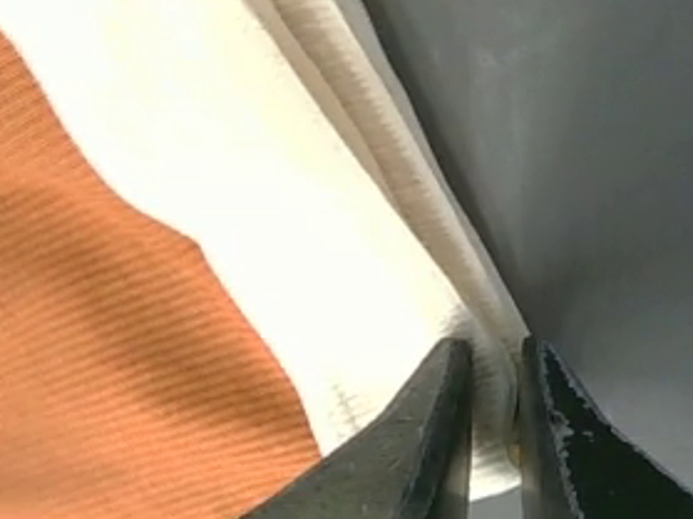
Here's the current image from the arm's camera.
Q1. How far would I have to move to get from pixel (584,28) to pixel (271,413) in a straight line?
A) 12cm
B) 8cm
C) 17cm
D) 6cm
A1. B)

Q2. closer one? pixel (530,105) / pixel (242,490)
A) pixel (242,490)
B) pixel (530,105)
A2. B)

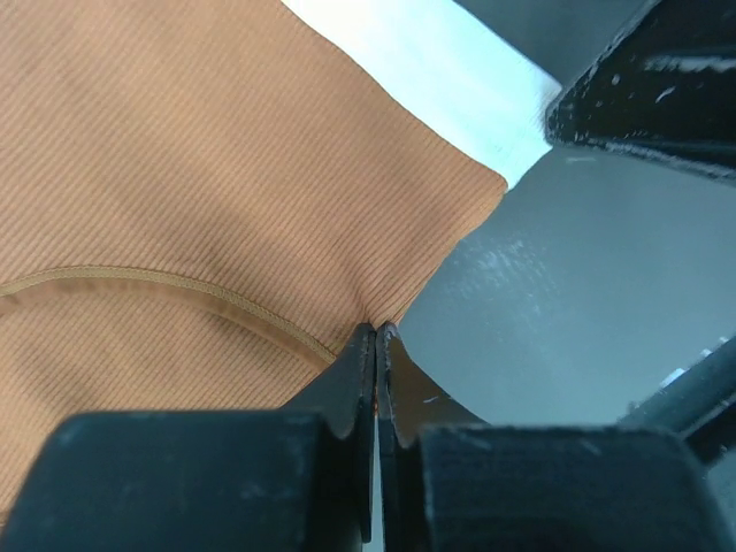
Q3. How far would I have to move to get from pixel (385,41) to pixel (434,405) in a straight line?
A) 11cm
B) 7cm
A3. A)

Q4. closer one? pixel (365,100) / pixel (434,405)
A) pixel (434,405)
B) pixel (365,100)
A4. A)

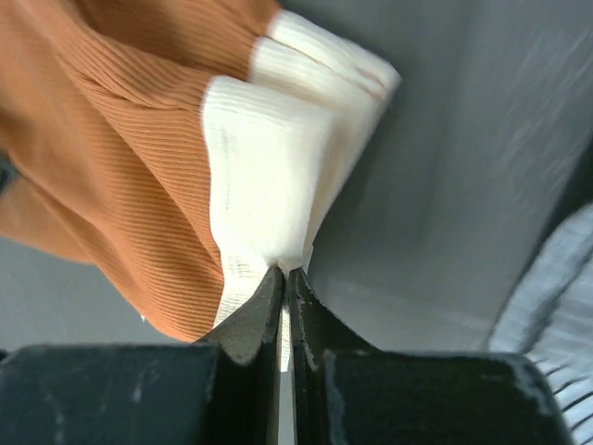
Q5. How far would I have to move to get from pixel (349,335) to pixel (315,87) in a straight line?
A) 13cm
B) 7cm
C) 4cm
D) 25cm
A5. B)

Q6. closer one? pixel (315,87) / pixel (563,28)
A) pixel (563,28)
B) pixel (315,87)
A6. A)

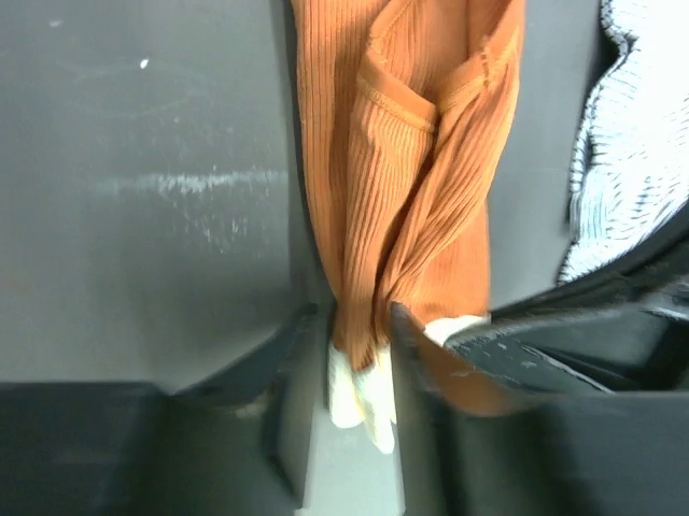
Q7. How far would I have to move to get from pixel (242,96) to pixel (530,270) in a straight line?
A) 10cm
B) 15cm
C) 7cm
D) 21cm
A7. D)

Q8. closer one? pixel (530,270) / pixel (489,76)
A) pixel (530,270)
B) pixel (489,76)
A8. B)

